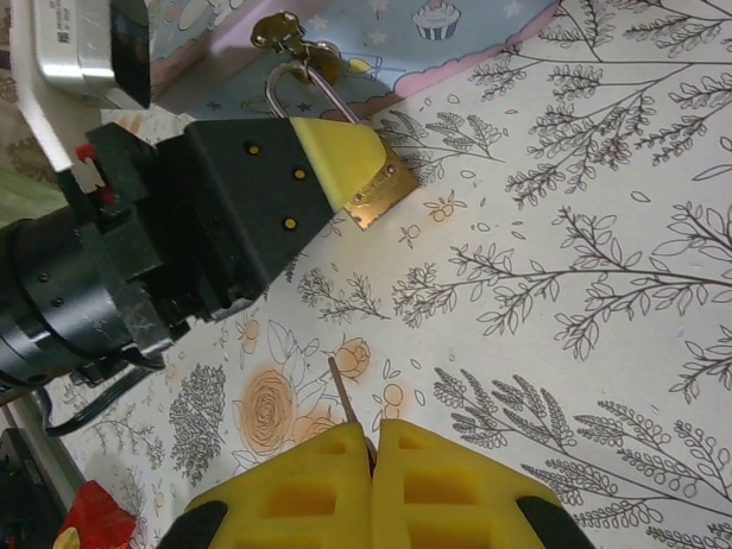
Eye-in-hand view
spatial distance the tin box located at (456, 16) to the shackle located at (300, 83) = 6.6 centimetres
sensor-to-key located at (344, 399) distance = 18.9 centimetres
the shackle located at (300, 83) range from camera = 18.8 centimetres
